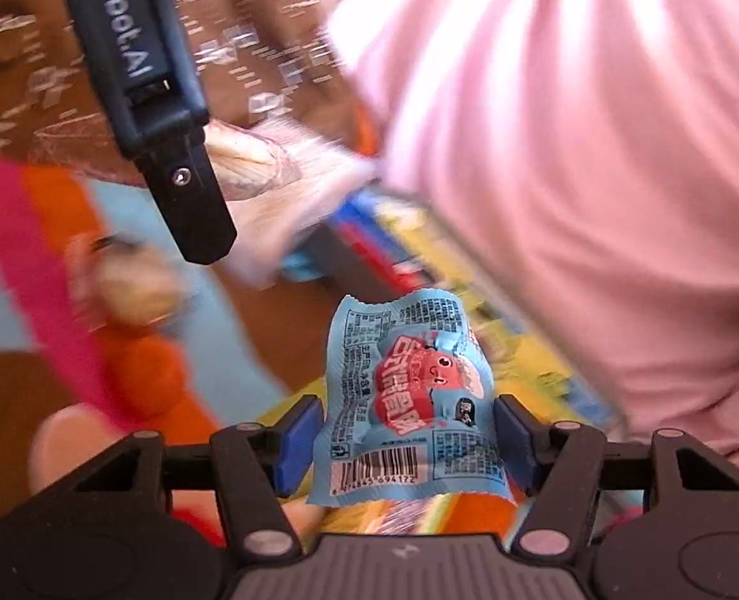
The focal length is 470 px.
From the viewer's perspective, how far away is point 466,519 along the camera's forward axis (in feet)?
0.749

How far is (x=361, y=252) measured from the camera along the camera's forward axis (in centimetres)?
30.7

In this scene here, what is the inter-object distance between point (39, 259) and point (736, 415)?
2.216 feet

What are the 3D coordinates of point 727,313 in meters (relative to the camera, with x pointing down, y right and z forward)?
(0.019, 0.440, 0.460)

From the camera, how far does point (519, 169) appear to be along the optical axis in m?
0.526

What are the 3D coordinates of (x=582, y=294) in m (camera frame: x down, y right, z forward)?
(-0.006, 0.239, 0.492)

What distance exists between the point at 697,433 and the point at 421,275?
15.05 inches

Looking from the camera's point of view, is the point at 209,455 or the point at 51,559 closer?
the point at 51,559

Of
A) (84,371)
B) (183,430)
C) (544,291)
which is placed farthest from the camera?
(544,291)

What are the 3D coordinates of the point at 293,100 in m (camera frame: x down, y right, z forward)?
(-0.175, -0.069, 0.386)

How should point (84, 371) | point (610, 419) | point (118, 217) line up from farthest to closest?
point (610, 419) > point (118, 217) > point (84, 371)

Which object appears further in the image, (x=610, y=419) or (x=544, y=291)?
(x=544, y=291)

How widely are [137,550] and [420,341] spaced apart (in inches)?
4.44

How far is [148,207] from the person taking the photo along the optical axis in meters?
0.268

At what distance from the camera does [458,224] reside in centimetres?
53.9

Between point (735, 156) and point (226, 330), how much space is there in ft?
2.050

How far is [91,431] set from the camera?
0.498 ft

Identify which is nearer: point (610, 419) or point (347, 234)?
point (347, 234)

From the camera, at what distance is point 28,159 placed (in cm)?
21.5

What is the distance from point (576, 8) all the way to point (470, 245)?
1.234ft

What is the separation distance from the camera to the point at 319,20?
47.3cm

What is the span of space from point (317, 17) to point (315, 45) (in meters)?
0.045

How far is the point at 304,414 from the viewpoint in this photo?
0.397 ft
